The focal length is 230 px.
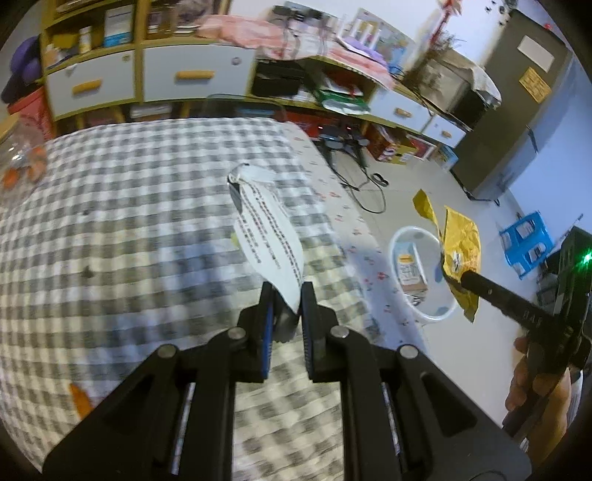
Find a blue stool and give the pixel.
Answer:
[525,244]

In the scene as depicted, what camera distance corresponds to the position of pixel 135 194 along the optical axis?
24.8cm

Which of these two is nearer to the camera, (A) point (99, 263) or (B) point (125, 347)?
(B) point (125, 347)

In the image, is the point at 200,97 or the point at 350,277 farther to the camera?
the point at 200,97

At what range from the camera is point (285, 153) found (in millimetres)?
373

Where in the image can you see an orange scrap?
(80,402)

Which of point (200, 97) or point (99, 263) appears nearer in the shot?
point (99, 263)

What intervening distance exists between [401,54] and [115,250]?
1.44 m

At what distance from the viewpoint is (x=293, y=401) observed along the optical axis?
17.5cm

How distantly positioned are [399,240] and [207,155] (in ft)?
1.18

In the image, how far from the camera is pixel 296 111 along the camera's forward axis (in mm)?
876

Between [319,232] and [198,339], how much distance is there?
0.645 ft

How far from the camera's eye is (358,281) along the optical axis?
0.913 ft

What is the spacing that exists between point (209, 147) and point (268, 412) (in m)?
0.36

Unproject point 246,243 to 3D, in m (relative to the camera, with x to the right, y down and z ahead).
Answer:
(-0.016, 0.004, 0.093)

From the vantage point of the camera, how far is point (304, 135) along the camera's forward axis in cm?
43.8

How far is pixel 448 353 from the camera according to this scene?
1.920ft

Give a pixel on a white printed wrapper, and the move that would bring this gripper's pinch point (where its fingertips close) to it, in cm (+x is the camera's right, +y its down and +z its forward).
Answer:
[268,237], offset (-0.7, -3.3, -3.2)

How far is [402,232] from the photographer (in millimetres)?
369

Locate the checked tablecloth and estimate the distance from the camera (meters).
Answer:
(130, 207), 0.236 meters

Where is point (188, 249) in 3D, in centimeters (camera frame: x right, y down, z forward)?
(-10.8, 1.9, 23.4)
